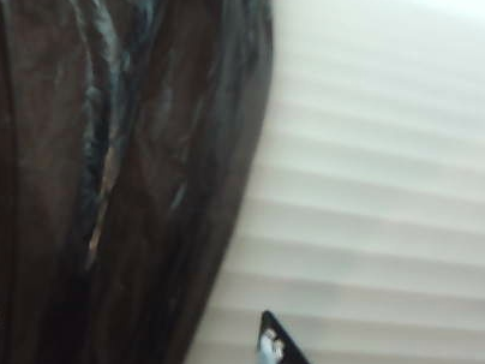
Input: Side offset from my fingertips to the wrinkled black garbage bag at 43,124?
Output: 2.3 cm to the left.
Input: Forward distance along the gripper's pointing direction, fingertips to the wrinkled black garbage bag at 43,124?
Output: 4.5 cm.
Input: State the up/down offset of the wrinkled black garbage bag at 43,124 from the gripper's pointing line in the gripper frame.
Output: 1.1 cm up.
